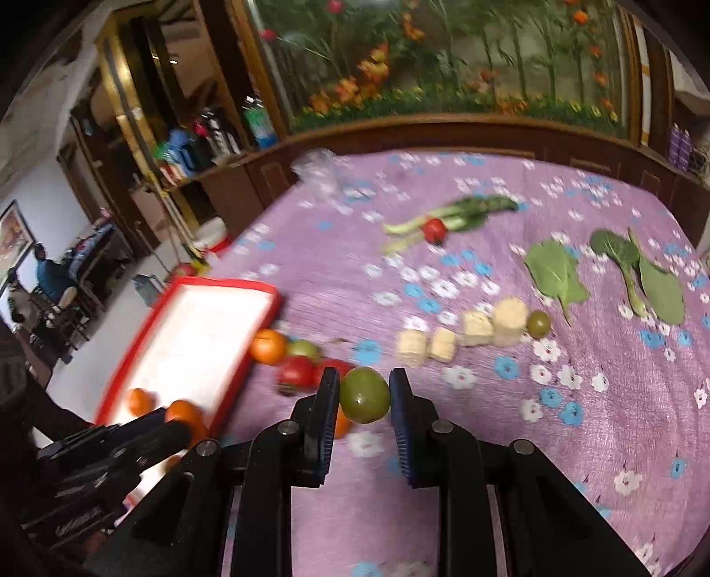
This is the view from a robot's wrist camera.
Q1. Which one is closer to the lens, the spot at x=514, y=361 or the spot at x=264, y=126, in this image?
A1. The spot at x=514, y=361

Q2. Would you say the spot at x=234, y=118 lies more than 500 mm from where the camera is?
A2. Yes

Q3. Which one is deeper in the image, the spot at x=142, y=247 or the spot at x=331, y=417?
A3. The spot at x=142, y=247

Q4. How much distance lies between the spot at x=234, y=118 and the spot at x=142, y=247, point to point?
A4. ~2683 mm

Q5. How far back from the lens is the spot at x=278, y=179?
A5. ~1356 mm

